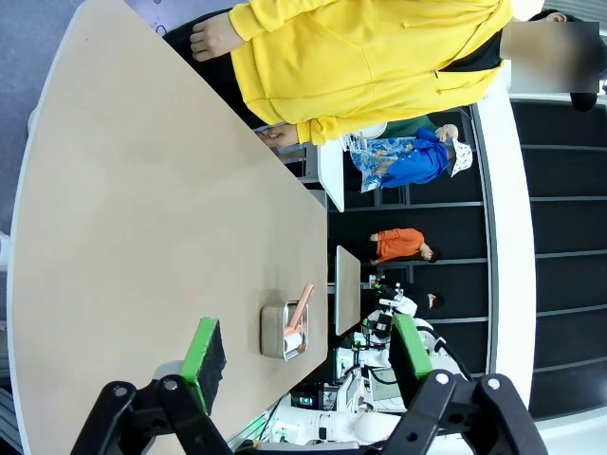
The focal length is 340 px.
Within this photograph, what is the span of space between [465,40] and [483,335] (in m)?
3.29

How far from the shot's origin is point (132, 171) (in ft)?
1.16

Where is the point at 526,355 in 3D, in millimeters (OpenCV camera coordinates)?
(2220, 1221, 2756)

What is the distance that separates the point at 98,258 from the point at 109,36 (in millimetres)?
244

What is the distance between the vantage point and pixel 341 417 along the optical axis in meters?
1.05

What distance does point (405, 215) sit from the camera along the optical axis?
11.812 ft

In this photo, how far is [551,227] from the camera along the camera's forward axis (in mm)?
2895

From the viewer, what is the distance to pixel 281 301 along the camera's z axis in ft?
2.69

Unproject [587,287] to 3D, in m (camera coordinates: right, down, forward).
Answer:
(2.961, 0.572, 2.673)

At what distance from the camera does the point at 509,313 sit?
2.89 metres

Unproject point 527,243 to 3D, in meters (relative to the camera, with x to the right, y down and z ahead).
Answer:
(2.252, 0.105, 2.942)

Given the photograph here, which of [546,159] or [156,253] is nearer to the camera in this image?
[156,253]

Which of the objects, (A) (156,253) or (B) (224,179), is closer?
(A) (156,253)

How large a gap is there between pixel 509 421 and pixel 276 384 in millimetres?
746

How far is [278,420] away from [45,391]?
3.280 ft

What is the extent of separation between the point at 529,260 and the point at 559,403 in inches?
63.69

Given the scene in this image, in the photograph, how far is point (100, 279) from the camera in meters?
0.30

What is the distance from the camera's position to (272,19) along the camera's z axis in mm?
533

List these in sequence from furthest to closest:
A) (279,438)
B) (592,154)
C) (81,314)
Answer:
(592,154)
(279,438)
(81,314)

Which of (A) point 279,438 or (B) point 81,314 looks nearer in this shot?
(B) point 81,314

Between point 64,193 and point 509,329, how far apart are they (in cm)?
357.8

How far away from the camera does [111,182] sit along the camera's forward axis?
32.1 centimetres

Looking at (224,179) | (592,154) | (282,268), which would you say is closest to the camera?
(224,179)
